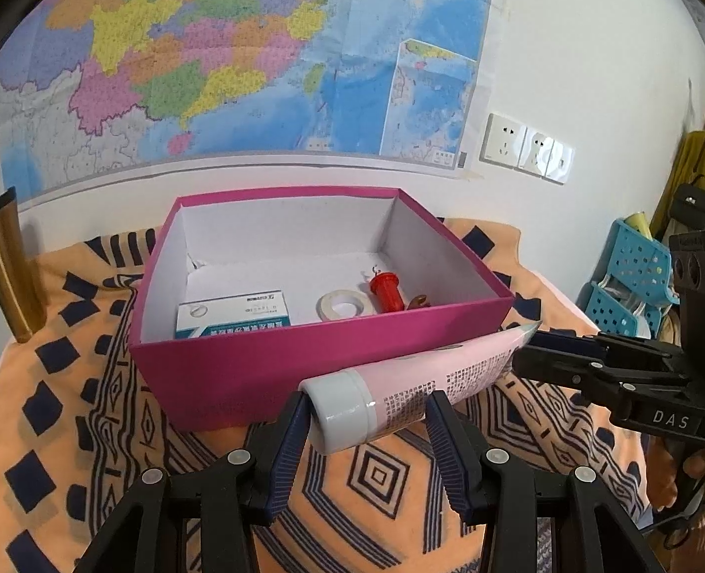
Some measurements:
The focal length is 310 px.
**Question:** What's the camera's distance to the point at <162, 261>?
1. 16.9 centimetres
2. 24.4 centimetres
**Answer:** 2. 24.4 centimetres

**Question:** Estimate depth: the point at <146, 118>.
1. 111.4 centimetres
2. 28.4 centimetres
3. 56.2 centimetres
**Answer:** 2. 28.4 centimetres

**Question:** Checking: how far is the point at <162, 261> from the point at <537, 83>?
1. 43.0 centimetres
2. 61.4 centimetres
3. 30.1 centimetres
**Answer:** 2. 61.4 centimetres

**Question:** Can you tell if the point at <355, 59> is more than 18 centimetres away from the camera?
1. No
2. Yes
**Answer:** 2. Yes

